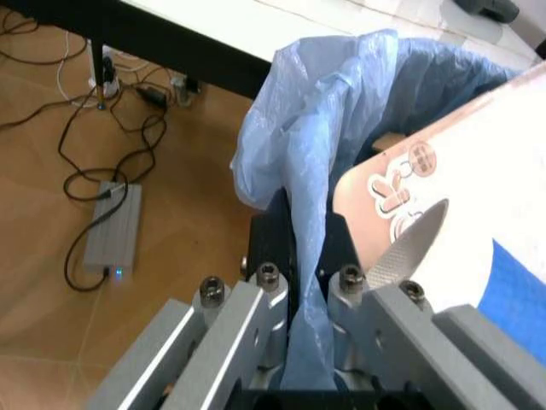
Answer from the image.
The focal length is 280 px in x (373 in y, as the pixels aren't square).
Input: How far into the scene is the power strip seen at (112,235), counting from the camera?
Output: 34.0 inches
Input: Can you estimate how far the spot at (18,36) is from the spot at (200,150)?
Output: 33.9 inches
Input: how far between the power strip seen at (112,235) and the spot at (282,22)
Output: 32.4 inches
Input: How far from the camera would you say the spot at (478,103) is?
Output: 5.6 inches
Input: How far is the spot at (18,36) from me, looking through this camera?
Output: 46.5 inches
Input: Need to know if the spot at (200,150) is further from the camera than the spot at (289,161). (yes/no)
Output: yes
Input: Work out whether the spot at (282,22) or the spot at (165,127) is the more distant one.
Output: the spot at (165,127)
